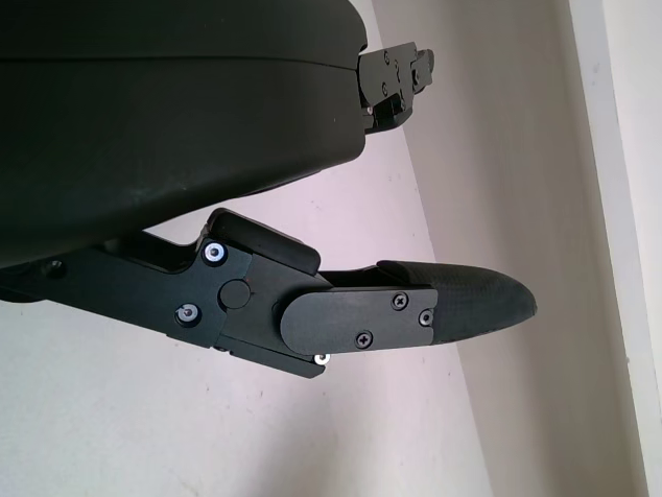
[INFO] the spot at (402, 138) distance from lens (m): 0.520
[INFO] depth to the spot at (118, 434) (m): 0.150
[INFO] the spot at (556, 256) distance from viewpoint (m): 0.533
